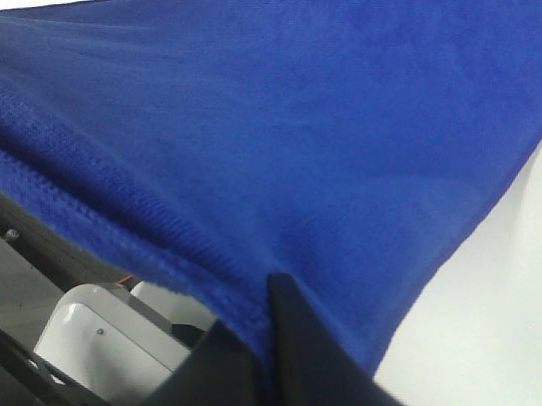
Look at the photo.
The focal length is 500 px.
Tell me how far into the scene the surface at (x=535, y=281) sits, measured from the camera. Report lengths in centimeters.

36.3 centimeters from the camera.

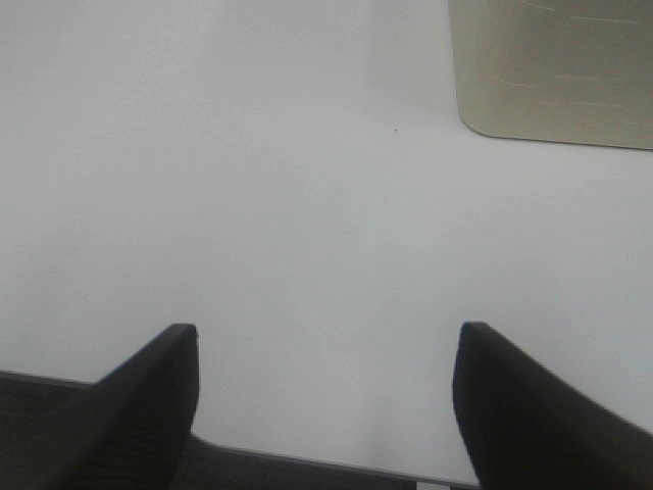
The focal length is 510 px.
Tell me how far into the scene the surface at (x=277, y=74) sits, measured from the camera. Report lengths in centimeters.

51.2 centimeters from the camera.

